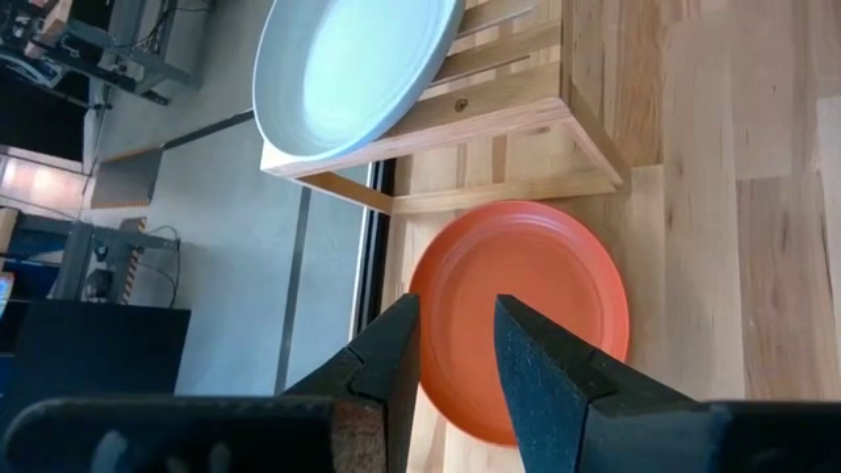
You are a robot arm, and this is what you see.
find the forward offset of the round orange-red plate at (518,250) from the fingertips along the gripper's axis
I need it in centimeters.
25.3 centimeters
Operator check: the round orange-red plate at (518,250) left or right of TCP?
right
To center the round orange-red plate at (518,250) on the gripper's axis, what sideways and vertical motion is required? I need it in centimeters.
7.2 centimeters right, 8.1 centimeters down
